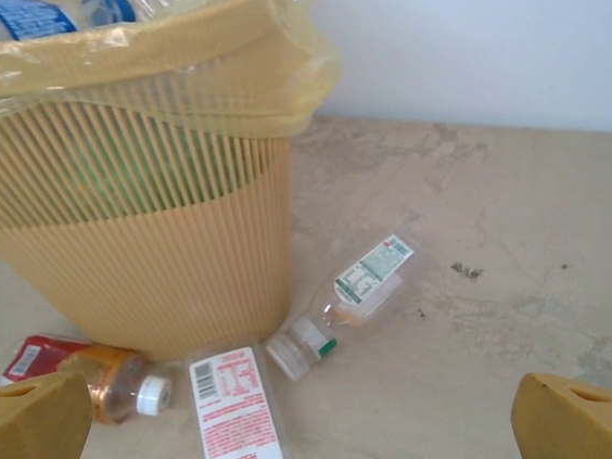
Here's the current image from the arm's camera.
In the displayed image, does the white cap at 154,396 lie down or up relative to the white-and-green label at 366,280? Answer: down
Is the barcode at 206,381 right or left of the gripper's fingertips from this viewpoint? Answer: left
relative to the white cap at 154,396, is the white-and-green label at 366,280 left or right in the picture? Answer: right
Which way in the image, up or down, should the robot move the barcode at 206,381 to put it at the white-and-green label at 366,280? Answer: up
